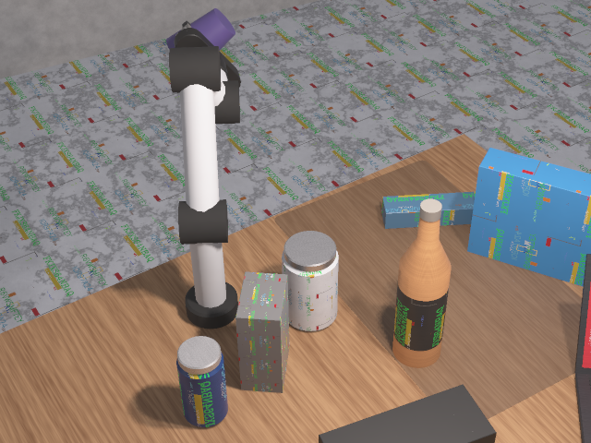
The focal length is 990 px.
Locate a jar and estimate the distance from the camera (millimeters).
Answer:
(202,381), 1384 millimeters

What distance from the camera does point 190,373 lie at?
1378 mm

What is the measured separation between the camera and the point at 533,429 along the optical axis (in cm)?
144.9

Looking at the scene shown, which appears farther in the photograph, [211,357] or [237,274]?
[237,274]

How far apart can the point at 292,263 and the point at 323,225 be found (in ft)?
0.958

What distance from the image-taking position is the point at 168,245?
10.085 ft

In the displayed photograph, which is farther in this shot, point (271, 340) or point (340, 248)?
point (340, 248)

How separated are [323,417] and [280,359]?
0.365 ft

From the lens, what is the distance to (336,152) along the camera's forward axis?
3420mm

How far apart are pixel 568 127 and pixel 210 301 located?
7.450 feet

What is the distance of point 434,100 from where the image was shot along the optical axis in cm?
365.2

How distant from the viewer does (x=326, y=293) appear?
1546mm

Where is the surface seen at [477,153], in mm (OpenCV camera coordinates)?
(361, -134, 1948)

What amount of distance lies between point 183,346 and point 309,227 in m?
0.464

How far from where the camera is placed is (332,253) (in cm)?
152.0

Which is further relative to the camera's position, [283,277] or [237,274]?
[237,274]

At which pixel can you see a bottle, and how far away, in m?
[422, 293], 1.429 m

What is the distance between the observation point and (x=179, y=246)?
120.87 inches

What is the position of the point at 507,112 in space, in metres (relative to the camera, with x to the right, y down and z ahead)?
(0.772, -0.399, 3.589)
